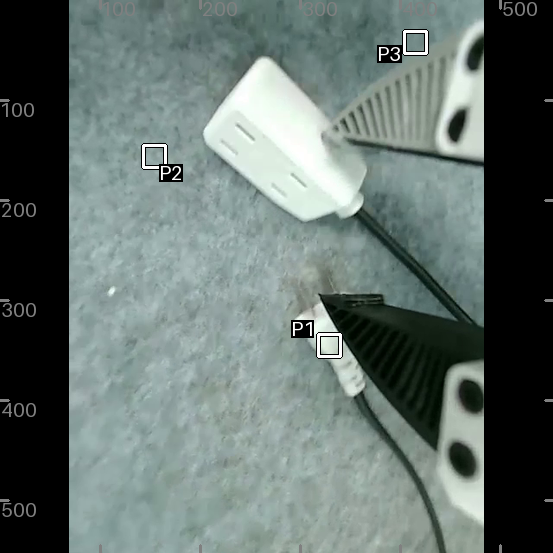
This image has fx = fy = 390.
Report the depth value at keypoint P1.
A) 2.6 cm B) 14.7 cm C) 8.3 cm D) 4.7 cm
B

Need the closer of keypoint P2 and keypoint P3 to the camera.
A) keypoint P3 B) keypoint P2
B

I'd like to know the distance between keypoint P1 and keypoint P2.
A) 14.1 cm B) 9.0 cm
B

